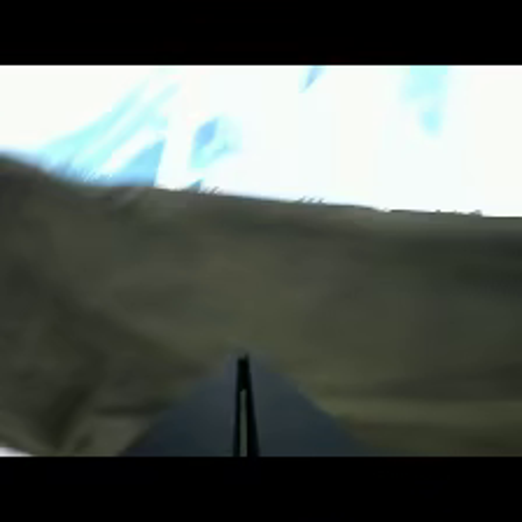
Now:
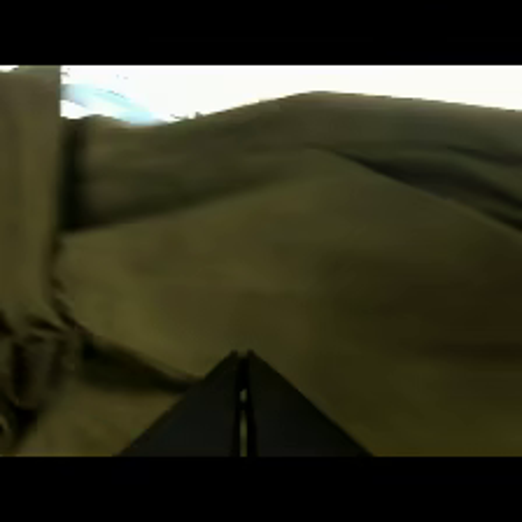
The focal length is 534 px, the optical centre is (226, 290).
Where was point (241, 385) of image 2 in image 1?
on the gripper
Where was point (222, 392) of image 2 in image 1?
on the gripper
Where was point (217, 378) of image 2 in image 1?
on the gripper
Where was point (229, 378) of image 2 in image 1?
on the gripper
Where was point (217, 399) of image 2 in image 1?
on the gripper
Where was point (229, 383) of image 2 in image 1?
on the gripper
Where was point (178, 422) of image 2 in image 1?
on the gripper
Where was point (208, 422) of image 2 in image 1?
on the gripper
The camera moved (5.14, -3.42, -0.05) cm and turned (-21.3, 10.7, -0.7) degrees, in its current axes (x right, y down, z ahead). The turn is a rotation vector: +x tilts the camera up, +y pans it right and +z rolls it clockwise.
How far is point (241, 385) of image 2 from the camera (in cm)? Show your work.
Same point in image 1: it moves with the camera, so can't triangulate
Depth by eye ≈ 14.0 cm
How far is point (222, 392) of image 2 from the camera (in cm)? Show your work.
Same point in image 1: it moves with the camera, so can't triangulate
Depth by eye ≈ 13.2 cm
